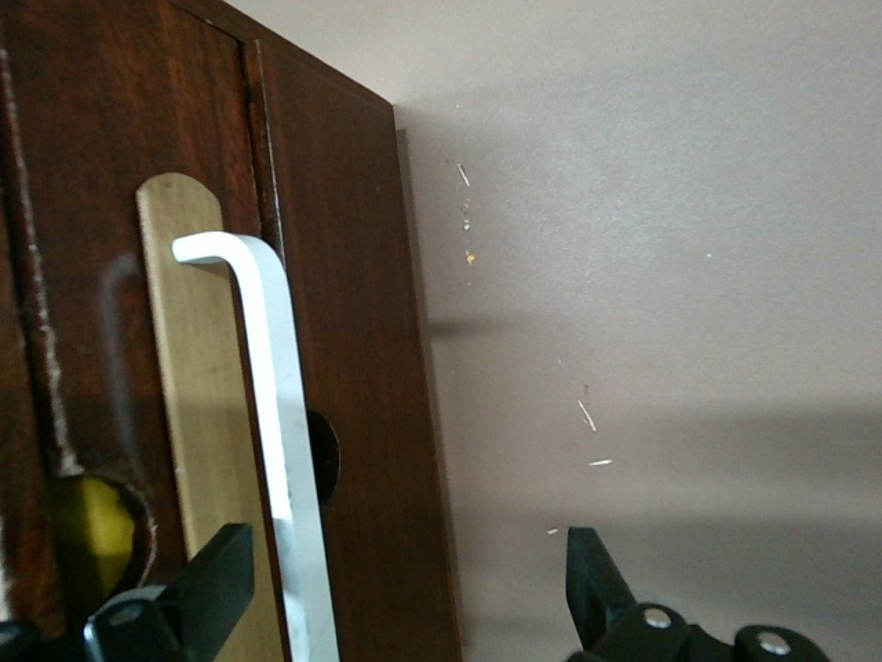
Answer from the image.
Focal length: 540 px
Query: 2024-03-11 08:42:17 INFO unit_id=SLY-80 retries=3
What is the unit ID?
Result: The unit ID is SLY-80.
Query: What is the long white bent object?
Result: It is a handle.
Query: Estimate how far the spot at pixel column 91, row 530 sits to the left or right of the gripper tips.
Result: It's 0.079 m to the left.
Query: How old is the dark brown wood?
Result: I can't tell its age from the photo.
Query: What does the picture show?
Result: It shows a dark brown wooden object with a white handle on a light wood strip, something yellow behind a round hole, a pale marked surface, and black gripper fingers at the bottom.
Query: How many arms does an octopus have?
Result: Eight arms
